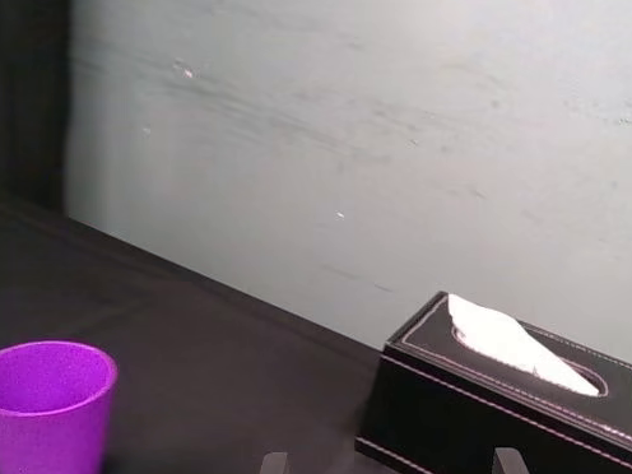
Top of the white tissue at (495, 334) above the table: 11.1cm.
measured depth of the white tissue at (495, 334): 35.6cm.
